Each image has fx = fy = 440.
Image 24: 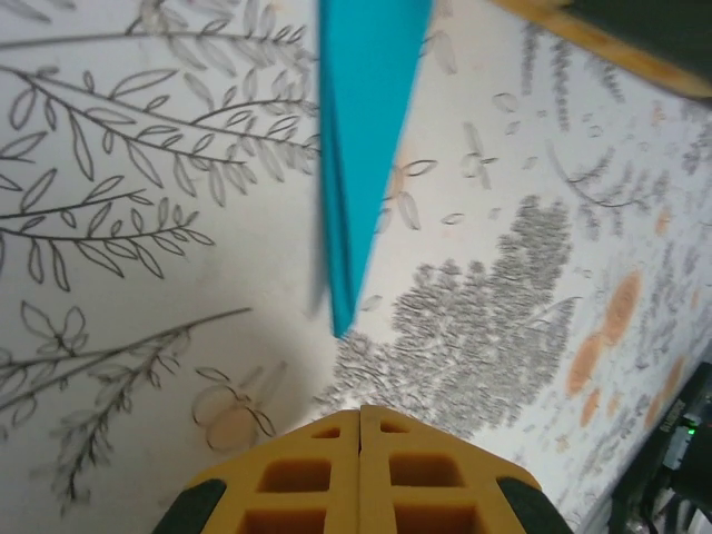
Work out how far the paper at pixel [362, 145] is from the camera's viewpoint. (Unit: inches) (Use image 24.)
3.5 in
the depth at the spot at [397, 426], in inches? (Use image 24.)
3.2 in
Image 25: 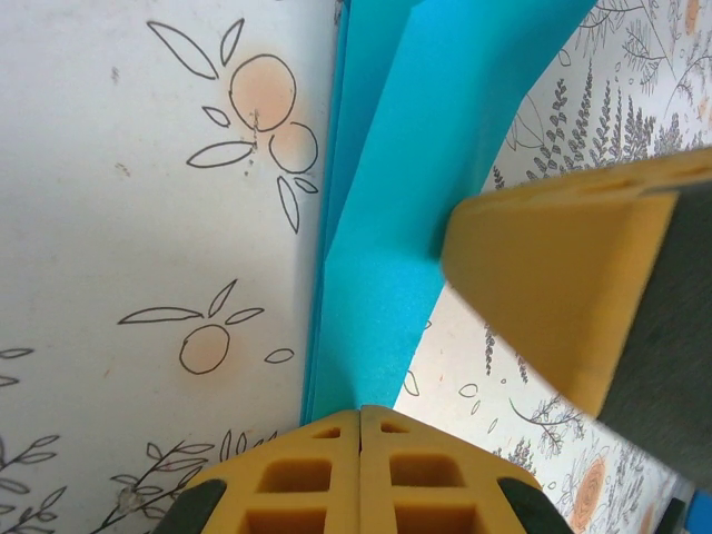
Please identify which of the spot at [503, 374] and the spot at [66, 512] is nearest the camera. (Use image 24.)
the spot at [66, 512]
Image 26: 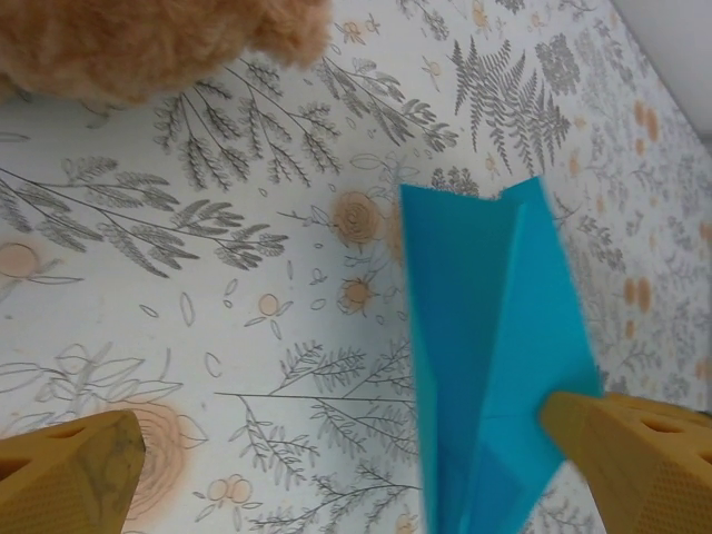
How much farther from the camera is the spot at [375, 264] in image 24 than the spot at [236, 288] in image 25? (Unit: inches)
1.2 in
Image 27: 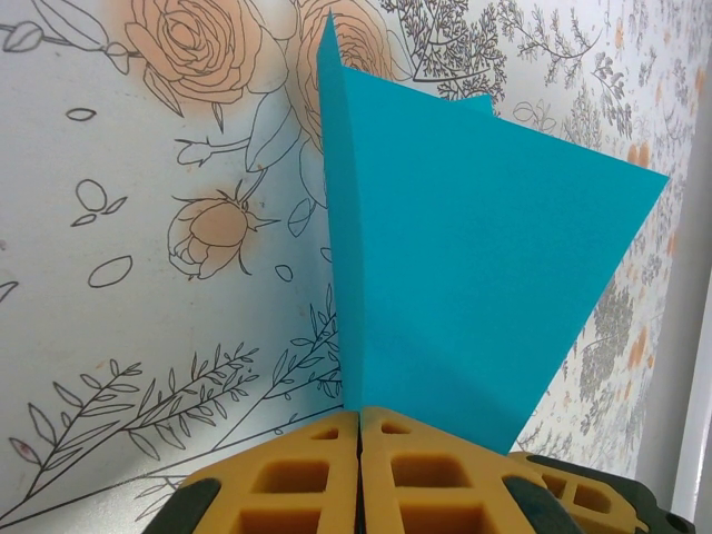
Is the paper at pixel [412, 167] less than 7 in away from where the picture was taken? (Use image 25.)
yes
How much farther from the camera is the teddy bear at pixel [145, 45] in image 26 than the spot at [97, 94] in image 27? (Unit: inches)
1.1 in
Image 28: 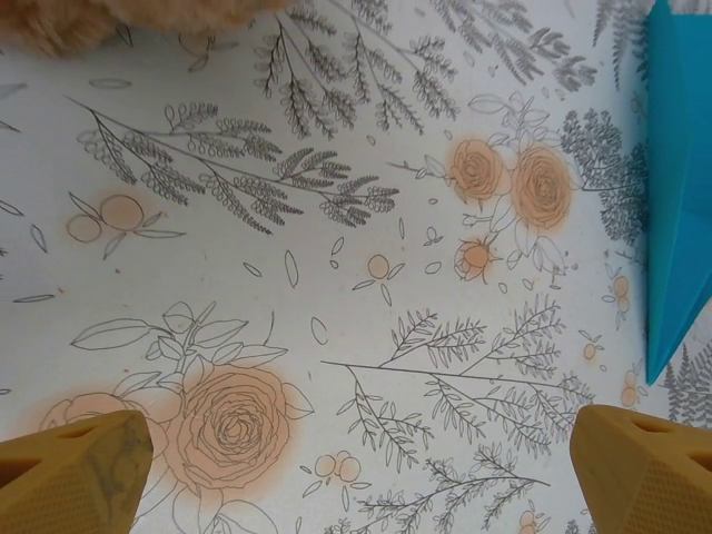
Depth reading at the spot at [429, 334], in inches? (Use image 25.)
4.3 in
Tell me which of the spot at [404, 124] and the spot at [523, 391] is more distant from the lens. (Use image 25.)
the spot at [523, 391]
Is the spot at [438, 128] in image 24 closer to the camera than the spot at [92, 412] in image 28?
yes
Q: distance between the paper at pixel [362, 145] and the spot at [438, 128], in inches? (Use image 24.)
1.0 in
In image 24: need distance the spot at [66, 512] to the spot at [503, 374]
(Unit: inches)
5.2 in
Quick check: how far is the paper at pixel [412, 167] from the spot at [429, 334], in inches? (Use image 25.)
1.7 in
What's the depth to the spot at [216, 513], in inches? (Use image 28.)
5.6 in
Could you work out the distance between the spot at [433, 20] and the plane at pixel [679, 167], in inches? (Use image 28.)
5.8 in
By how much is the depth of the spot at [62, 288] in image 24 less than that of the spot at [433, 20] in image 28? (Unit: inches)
4.7 in
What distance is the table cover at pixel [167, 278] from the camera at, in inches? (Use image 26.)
6.5 in
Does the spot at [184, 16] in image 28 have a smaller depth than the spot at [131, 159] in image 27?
no
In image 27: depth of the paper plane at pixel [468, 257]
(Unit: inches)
4.1 in
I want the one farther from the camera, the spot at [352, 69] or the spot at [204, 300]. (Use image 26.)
the spot at [352, 69]
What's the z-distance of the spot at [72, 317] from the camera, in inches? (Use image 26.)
5.7 in
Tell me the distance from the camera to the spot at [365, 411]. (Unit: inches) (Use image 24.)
3.5 in
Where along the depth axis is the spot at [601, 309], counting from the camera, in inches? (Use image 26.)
15.8 in
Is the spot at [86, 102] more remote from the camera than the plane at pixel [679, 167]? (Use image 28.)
no
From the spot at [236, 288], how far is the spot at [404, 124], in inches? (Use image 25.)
1.8 in
